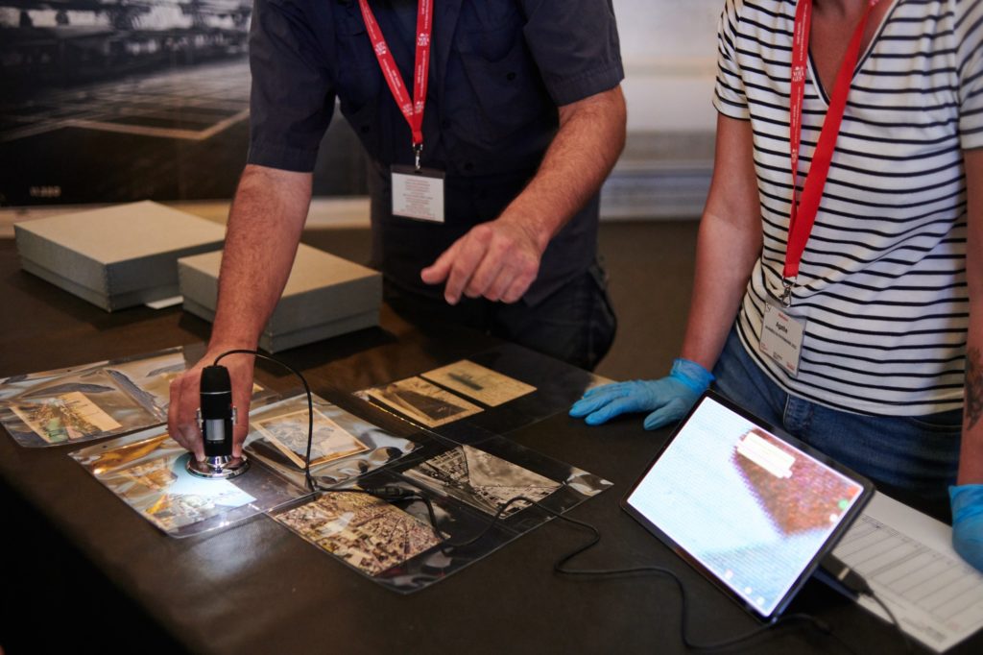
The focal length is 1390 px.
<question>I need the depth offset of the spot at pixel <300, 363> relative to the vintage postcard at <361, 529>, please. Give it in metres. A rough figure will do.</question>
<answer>0.5</answer>
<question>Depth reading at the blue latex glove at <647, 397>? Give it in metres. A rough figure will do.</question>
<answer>1.9</answer>
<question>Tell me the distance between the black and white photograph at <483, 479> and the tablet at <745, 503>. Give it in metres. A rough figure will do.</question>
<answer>0.3</answer>
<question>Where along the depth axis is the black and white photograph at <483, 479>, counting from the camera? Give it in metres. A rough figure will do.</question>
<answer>1.7</answer>
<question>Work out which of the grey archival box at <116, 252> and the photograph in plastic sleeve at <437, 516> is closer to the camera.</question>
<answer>photograph in plastic sleeve</answer>
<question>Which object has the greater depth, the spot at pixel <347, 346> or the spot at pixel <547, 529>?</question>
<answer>spot at pixel <347, 346></answer>
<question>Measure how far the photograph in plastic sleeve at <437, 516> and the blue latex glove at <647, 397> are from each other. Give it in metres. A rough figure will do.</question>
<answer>0.4</answer>
